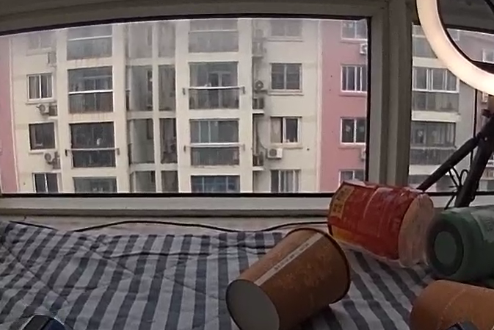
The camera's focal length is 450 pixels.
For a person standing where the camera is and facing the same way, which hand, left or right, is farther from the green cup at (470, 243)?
left
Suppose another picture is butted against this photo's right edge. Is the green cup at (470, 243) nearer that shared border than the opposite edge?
yes
